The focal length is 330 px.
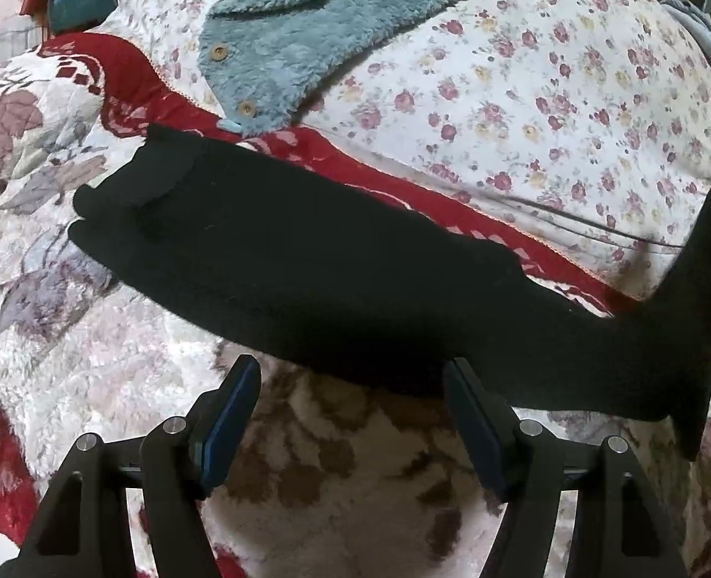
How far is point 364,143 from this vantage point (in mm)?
381

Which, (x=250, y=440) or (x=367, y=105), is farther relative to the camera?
(x=367, y=105)

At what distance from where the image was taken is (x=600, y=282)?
376mm

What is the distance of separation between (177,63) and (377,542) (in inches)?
24.79

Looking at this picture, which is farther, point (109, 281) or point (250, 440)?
point (109, 281)

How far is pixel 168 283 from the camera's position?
0.492 ft

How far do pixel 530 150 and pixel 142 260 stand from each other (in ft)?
1.393

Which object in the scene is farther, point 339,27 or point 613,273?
point 613,273

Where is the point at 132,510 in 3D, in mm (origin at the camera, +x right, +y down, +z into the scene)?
(-91, 91, 86)

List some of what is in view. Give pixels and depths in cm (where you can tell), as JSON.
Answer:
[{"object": "black pants", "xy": [334, 277]}, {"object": "teal fleece garment", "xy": [334, 18], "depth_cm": 31.3}, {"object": "floral quilt", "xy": [540, 80], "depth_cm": 32.0}]

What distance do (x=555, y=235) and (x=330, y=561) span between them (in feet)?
1.447

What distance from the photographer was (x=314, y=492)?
0.385 ft

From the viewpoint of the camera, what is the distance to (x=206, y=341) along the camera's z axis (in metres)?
0.149

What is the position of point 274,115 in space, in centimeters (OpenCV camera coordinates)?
(-10.4, -22.3, 36.8)

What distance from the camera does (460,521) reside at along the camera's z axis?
0.395 feet

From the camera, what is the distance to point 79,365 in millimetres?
116

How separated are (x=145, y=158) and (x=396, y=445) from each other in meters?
0.235

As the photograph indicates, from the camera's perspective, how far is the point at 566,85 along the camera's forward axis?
1.035 feet
